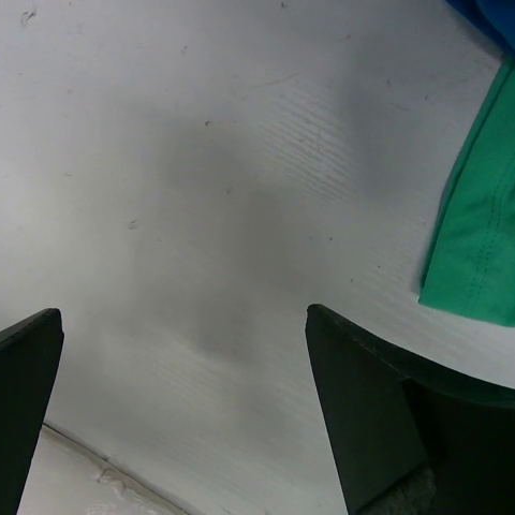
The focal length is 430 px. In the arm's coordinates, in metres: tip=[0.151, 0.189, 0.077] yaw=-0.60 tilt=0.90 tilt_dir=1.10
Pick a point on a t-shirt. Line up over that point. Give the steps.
T-shirt: pixel (510, 19)
Spot straight below the gripper: (207, 302)
Gap right in the picture ≈ 0.123 m
Gap up in the picture ≈ 0.111 m
Picture right, in the arm's axes = (cos(yaw), sin(yaw)) = (cos(-0.60), sin(-0.60)) = (0.825, -0.565)
Picture up, in the arm's axes = (-sin(yaw), cos(yaw)) = (0.565, 0.825)
Move = gap right × picture right + gap up × picture up = 0.123 × (0.825, -0.565) + 0.111 × (0.565, 0.825) = (0.164, 0.022) m
New position = tip + move = (0.151, 0.189) + (0.164, 0.022) = (0.315, 0.211) m
Length of the move = √(0.164² + 0.022²) = 0.165 m
Lined up to begin with (within 0.02 m)? 0.165 ≥ 0.02, so no
